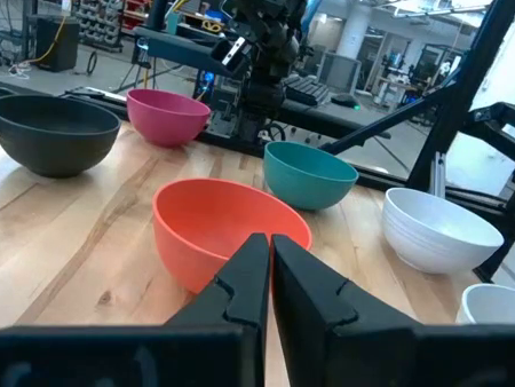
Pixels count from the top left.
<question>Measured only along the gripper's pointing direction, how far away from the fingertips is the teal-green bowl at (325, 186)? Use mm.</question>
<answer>374</answer>
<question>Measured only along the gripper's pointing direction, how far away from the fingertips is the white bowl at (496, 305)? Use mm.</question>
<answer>186</answer>
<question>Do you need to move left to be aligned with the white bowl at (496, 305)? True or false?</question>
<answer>false</answer>
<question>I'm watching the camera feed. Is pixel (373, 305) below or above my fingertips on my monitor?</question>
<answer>below</answer>
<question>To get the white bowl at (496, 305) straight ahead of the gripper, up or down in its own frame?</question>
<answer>down</answer>
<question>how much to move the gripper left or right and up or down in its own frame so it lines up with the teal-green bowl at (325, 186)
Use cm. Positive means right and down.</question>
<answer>[11.0, 11.8]</answer>
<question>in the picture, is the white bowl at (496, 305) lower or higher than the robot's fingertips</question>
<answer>lower</answer>
